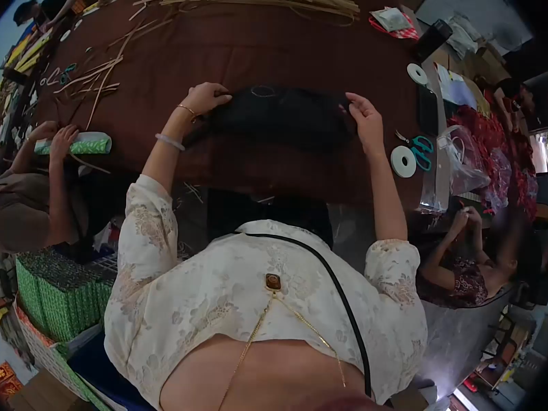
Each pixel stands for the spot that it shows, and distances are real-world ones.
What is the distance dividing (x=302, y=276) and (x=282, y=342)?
0.330ft

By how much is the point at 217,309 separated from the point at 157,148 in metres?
0.295

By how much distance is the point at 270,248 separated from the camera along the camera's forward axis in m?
0.287

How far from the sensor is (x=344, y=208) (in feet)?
4.104

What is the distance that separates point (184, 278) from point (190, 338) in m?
0.076

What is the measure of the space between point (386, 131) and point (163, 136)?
0.533 meters

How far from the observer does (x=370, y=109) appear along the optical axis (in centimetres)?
35.4

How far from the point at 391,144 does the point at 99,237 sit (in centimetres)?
116.5

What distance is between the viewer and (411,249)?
1.130 feet

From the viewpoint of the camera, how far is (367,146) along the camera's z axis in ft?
1.229

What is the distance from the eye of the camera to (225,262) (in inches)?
9.34

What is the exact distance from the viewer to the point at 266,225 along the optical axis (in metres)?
0.404

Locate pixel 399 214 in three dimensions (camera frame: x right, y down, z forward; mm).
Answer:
(260, 16, 377)

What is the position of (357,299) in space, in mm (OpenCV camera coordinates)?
(99, 108, 213)

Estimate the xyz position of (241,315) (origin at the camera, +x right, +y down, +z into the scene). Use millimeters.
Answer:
(-30, 107, 184)

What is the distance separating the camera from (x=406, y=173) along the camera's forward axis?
0.473 meters

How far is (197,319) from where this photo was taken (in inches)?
6.58

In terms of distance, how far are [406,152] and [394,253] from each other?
30.2cm
